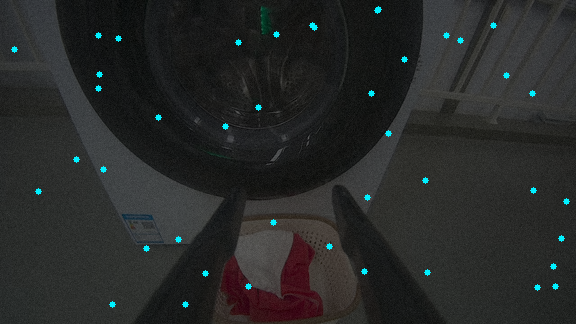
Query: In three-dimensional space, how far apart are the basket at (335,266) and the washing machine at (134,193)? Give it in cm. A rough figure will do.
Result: The basket at (335,266) and the washing machine at (134,193) are 45 cm apart.
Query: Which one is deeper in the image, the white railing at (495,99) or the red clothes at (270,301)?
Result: From the camera's viewpoint, the farther of the red clothes at (270,301) and the white railing at (495,99) is the white railing.
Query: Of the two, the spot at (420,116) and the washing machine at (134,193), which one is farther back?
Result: When the spot at (420,116) and the washing machine at (134,193) are compared by camera distance, the farther is the spot at (420,116).
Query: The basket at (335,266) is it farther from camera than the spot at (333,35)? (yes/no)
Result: Yes.
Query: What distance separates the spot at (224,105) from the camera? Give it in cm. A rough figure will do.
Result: The z-distance from the camera to the spot at (224,105) is 41 cm.
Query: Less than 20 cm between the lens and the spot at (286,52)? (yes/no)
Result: No.
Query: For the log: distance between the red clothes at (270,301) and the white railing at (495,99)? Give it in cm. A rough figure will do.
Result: Straight-line distance, the red clothes at (270,301) to the white railing at (495,99): 179 cm.
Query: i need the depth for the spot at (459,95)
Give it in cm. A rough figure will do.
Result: The photo places the spot at (459,95) at a depth of 134 cm.
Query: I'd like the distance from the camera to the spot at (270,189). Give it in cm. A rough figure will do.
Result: The spot at (270,189) has a depth from the camera of 43 cm.
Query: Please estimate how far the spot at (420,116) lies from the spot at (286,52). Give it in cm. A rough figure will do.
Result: The direct distance between the spot at (420,116) and the spot at (286,52) works out to 127 cm.
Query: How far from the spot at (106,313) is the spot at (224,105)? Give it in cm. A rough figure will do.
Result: distance from the spot at (224,105) to the spot at (106,313) is roughly 49 cm
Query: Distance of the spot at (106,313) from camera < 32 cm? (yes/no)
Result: No.
